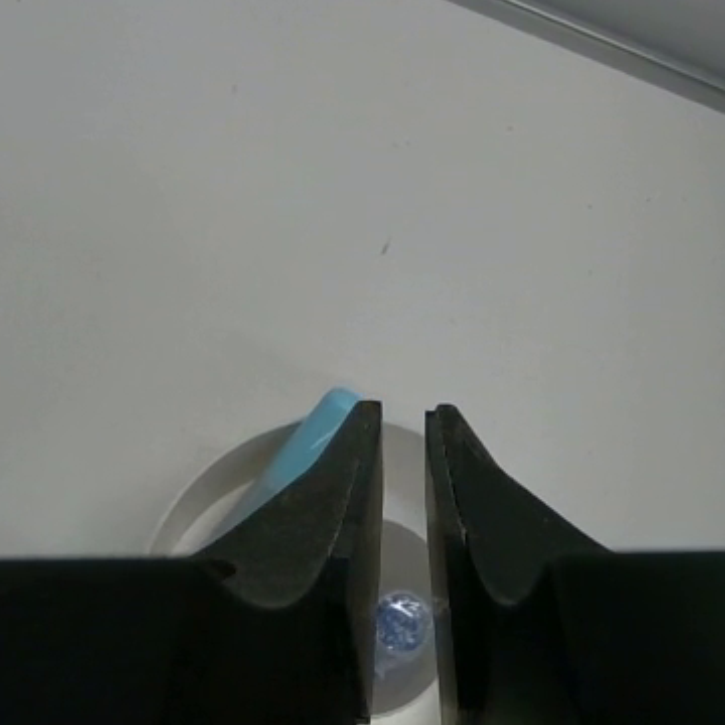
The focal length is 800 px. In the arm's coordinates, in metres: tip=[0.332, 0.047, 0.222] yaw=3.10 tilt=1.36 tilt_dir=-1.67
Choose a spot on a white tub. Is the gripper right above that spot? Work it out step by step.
White tub: pixel (226, 496)
Spot straight below the gripper: (270, 602)
Error right in the picture ~ -0.026 m
Error up in the picture ~ 0.028 m
Picture right, in the arm's axes = (cos(yaw), sin(yaw)) = (cos(3.10), sin(3.10)) = (-0.999, 0.042)
Picture up, in the arm's axes = (-sin(yaw), cos(yaw)) = (-0.042, -0.999)
Move = error right * picture right + error up * picture up = -0.026 * (-0.999, 0.042) + 0.028 * (-0.042, -0.999) = (0.025, -0.029) m
Goal = tip + move = (0.332, 0.047) + (0.025, -0.029) = (0.357, 0.018) m
Distance to move = sqrt(0.025**2 + (-0.029)**2) = 0.038 m
Lined up (within 0.02 m)? 0.038 >= 0.02, so no
